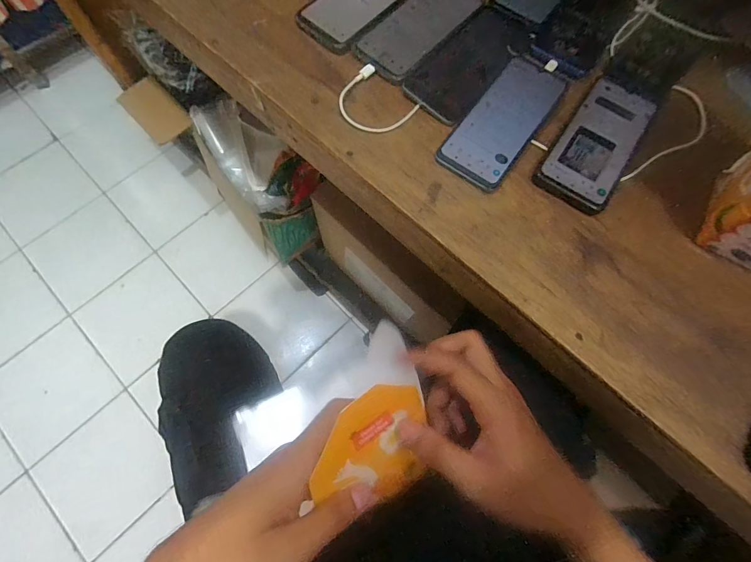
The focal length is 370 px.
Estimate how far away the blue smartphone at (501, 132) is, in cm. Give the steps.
Edges: (538, 67), (461, 176)
Actual span parallel to the image plane ≈ 14.7 cm
Span in pixels = √((538 − 461)² + (176 − 67)²) = 133 px
Distance from the camera = focal length × actual span ÷ span in pixels = 370 × 14.7 ÷ 133 = 40.9 cm
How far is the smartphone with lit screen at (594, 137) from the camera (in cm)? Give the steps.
Edges: (626, 89), (565, 201)
Actual span parallel to the image plane ≈ 13.9 cm
Span in pixels = √((626 − 565)² + (201 − 89)²) = 128 px
Distance from the camera = focal length × actual span ÷ span in pixels = 370 × 13.9 ÷ 128 = 40.2 cm
